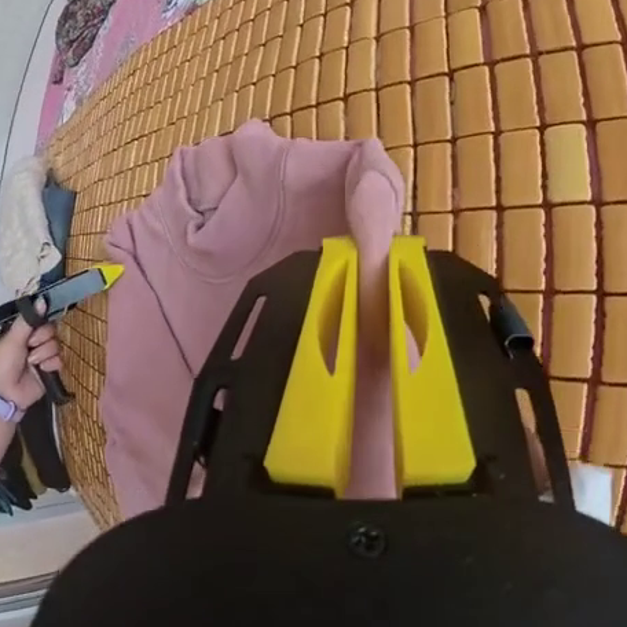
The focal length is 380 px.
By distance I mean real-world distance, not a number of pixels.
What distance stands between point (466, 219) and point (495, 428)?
13.4 cm

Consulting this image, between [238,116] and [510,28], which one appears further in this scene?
[238,116]

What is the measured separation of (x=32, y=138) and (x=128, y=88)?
0.841m

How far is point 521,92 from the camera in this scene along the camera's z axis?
0.482 ft

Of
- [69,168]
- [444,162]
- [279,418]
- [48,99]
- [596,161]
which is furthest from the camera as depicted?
[48,99]

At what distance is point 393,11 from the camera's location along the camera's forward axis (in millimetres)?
189

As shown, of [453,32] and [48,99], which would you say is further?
[48,99]

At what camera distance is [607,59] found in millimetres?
116

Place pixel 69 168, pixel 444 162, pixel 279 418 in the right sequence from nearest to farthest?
pixel 279 418 < pixel 444 162 < pixel 69 168

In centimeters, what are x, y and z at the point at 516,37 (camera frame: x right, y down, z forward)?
(10.1, -13.8, 14.3)

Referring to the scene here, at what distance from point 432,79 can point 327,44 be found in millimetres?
94

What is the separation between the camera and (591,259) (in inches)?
5.34

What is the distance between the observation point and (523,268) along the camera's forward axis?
15.7cm

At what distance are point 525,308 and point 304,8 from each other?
0.900 ft

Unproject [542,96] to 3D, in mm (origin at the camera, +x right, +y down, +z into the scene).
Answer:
(108, -100, 141)

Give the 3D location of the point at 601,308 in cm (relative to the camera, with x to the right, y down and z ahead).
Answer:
(12.1, 0.3, 13.5)

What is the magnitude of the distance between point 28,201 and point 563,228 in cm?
81.0

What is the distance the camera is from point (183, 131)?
1.172ft

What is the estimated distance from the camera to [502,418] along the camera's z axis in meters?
0.066

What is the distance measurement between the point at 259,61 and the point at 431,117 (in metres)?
0.182

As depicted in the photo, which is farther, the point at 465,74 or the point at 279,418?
the point at 465,74

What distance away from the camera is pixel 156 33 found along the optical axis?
1.408ft

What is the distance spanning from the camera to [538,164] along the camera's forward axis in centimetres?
14.7
